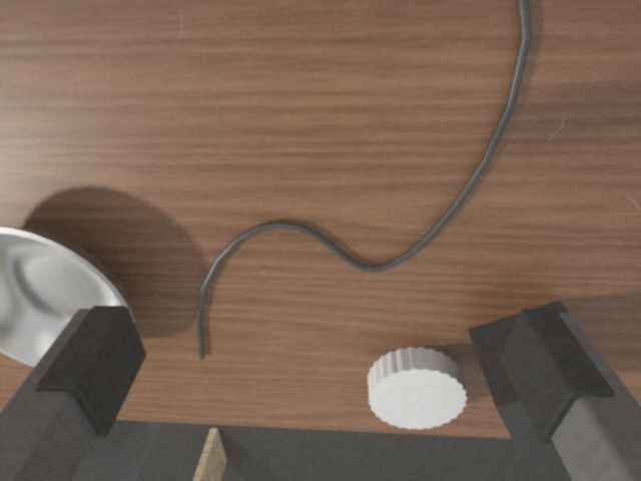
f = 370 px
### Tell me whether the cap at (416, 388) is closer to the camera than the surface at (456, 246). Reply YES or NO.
NO

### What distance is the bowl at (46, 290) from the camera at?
21.4 cm

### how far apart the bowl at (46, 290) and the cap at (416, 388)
21.9 cm

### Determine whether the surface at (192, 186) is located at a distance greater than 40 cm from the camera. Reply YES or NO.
NO

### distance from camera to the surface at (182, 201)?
18.2 cm

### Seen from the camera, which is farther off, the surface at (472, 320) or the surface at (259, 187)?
the surface at (472, 320)

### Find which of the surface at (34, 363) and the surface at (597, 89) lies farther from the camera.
the surface at (34, 363)

